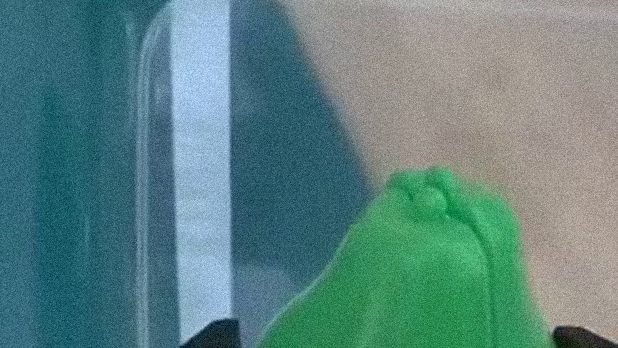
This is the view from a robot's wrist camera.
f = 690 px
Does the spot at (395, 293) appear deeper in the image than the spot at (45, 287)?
no
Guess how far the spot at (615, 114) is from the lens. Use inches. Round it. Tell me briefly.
Its depth is about 6 inches.
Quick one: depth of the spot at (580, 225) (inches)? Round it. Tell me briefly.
6 inches or so.
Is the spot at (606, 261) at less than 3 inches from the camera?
no
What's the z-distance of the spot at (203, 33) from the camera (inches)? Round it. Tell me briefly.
I'd estimate 6 inches.
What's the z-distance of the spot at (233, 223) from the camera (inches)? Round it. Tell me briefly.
6 inches from the camera.
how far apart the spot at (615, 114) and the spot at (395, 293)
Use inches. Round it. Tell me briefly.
I'd say 4 inches.
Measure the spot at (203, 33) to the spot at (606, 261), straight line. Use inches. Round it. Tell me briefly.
Just about 4 inches.
